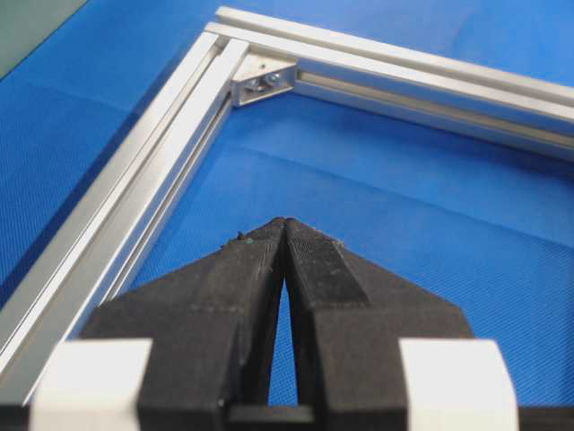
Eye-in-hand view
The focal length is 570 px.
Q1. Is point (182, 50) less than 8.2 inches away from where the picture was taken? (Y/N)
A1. N

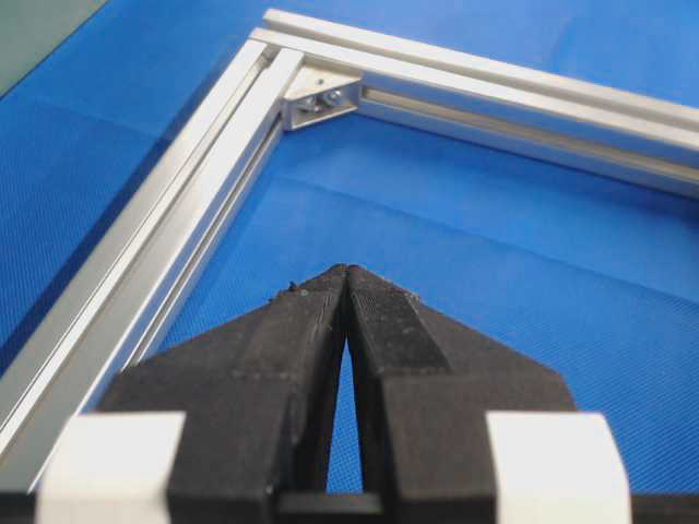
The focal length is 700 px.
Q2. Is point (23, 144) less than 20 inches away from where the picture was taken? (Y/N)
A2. Y

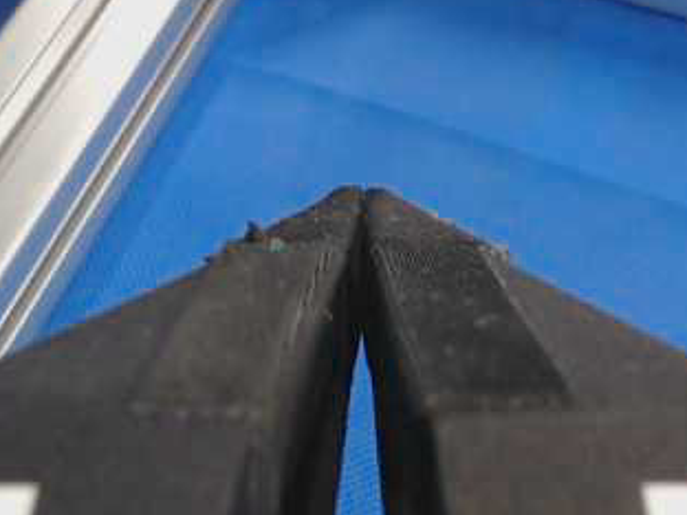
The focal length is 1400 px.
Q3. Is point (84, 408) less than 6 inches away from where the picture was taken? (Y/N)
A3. Y

